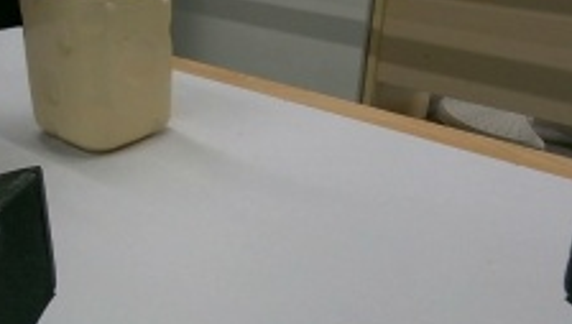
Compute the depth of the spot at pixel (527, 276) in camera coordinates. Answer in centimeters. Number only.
28.7
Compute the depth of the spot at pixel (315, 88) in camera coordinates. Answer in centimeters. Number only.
171.3
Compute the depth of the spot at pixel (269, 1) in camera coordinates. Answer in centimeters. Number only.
168.7
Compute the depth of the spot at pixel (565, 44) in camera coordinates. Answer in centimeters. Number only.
133.6
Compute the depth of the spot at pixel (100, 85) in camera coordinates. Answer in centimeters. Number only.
35.5
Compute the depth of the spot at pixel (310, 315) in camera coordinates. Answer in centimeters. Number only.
24.9
